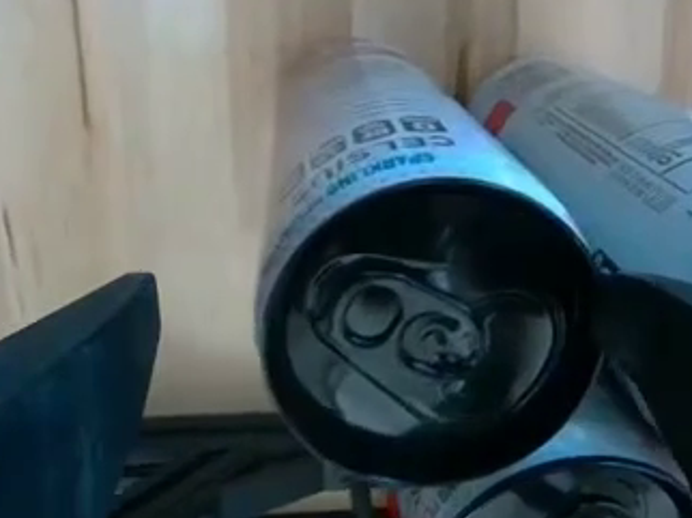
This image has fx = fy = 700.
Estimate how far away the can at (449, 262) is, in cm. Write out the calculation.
True size ≈ 5.0 cm
Edge pixels: (263, 262), (592, 262)
Apparent size = 592 - 263 = 329 px
Depth = focal length · true size / apparent size = 700 · 5.0 / 329 = 10.6 cm
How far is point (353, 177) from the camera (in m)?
0.106
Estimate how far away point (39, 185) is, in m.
0.255
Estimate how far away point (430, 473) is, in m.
0.113
